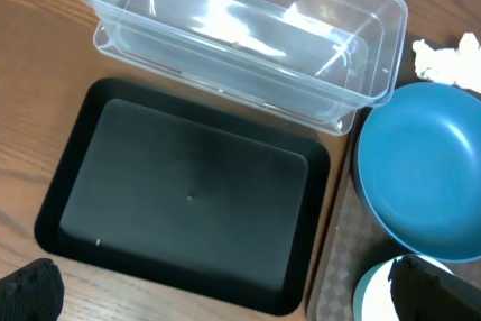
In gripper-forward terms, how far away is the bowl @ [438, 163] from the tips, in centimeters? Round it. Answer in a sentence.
Moving straight along its axis, the tool tip reaches the level of the bowl @ [438, 163] after 32 centimeters.
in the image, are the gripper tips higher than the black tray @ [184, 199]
No.
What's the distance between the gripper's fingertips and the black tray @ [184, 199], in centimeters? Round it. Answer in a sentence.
From the fingertips, the distance to the black tray @ [184, 199] comes to 31 centimeters.
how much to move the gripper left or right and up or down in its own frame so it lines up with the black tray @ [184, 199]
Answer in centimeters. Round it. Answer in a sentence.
The alignment correction needed for the black tray @ [184, 199] in the tool frame is 4 centimeters to the left and 15 centimeters down.
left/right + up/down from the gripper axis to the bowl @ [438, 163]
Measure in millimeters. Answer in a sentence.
Aligning the claw with the bowl @ [438, 163] in the gripper's frame takes 265 millimeters to the right and 142 millimeters down.
